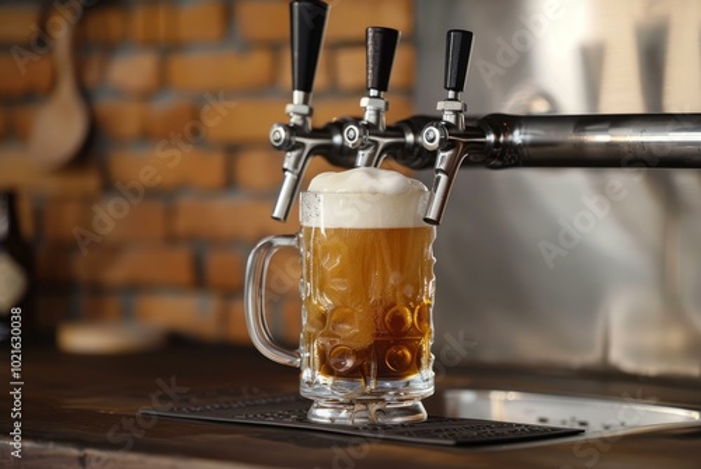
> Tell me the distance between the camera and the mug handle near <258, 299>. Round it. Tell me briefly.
1.4 m, roughly.
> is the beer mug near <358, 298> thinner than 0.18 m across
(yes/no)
Yes
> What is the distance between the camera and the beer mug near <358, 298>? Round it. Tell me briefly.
It's roughly 1.4 m from the lens.
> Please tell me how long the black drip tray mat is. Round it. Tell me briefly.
0.3 m, roughly.
